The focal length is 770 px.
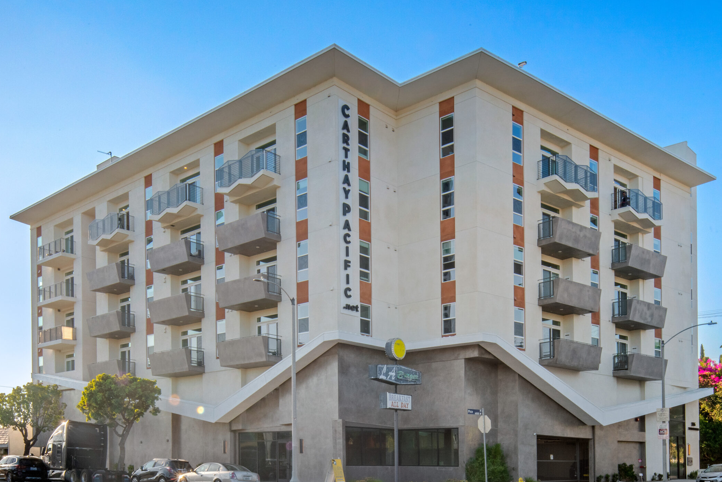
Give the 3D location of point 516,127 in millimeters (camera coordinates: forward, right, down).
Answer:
(41755, 8469, -6202)

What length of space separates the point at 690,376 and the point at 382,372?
26523 mm

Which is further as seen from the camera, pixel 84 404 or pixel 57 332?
pixel 57 332

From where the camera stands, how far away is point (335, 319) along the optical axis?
37.1 metres

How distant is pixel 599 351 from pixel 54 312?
40.5 meters

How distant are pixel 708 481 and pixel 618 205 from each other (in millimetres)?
16900

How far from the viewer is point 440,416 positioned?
127 feet

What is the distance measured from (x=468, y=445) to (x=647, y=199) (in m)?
20.9

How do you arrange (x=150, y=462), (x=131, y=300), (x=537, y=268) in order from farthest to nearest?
1. (x=131, y=300)
2. (x=537, y=268)
3. (x=150, y=462)

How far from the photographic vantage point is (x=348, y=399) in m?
37.6

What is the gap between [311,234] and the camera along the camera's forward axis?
129 feet

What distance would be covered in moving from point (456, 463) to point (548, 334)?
9205 mm

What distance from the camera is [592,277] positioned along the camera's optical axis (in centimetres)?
4500

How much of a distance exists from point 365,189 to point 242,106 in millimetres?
8763

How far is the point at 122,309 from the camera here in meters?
52.5

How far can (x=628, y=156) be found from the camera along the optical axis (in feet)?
161

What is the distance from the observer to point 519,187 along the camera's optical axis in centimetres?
4124

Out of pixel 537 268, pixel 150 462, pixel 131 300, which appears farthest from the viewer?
pixel 131 300

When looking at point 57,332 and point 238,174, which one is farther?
point 57,332

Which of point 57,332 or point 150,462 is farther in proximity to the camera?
point 57,332

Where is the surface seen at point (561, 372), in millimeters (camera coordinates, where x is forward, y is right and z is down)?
(41535, 10945, 7183)

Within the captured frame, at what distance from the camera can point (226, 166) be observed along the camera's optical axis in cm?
4365

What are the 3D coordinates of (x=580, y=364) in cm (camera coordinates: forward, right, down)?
(4137, 1196, 671)
